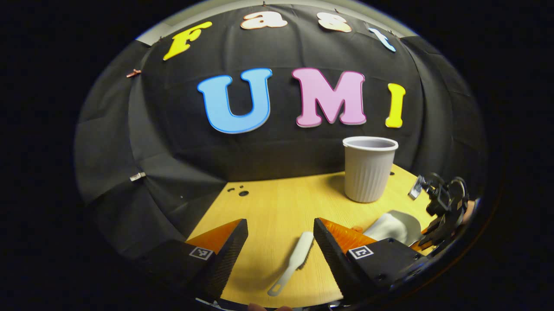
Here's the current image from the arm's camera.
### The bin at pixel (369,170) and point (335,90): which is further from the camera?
point (335,90)

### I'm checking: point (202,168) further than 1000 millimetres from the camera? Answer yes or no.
no

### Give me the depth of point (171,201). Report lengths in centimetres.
about 49.9 centimetres

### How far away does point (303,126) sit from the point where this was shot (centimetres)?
about 52.6 centimetres

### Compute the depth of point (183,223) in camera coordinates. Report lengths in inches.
about 19.5 inches

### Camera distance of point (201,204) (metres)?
about 0.605 metres

